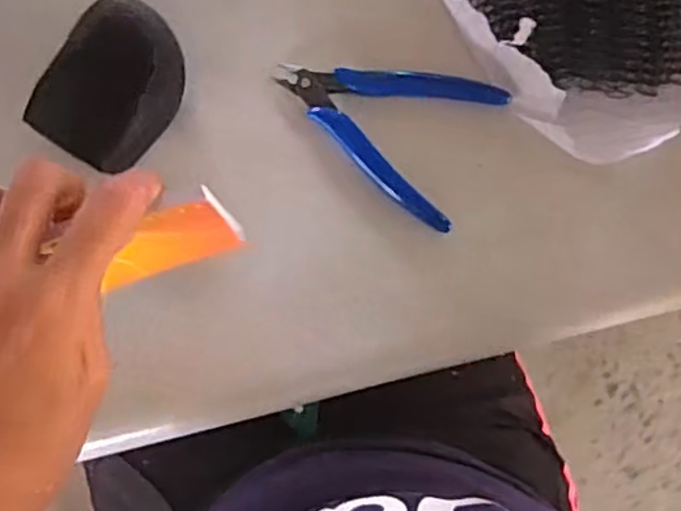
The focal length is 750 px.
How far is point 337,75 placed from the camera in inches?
16.10

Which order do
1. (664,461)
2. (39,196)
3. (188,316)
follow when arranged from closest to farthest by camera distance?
1. (39,196)
2. (188,316)
3. (664,461)

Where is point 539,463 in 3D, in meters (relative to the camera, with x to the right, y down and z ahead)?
(0.144, 0.151, 0.548)

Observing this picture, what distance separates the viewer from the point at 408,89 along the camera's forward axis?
1.355ft

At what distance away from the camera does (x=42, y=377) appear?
0.251 metres

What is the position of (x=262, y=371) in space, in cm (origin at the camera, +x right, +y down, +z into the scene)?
(-4.1, 6.1, 39.4)

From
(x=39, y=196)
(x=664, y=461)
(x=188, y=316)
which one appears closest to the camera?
(x=39, y=196)

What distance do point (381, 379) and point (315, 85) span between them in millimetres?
162

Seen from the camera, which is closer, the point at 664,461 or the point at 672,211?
the point at 672,211

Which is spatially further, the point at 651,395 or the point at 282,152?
the point at 651,395

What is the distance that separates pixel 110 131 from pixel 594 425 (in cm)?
103.3

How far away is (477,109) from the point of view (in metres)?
0.413

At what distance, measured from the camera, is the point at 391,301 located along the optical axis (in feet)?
1.311

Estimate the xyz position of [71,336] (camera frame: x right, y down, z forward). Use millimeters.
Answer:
(-92, 28, 257)

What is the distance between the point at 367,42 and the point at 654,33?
159 millimetres

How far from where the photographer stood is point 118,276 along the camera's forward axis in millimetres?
351

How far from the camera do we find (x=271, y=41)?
1.361 feet

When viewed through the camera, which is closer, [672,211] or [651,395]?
[672,211]

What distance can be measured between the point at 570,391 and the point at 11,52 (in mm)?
1008

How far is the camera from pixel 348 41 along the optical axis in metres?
0.416

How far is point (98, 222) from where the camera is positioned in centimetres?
26.4

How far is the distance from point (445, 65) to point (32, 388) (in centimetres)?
27.1

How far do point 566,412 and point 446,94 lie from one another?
0.915 m
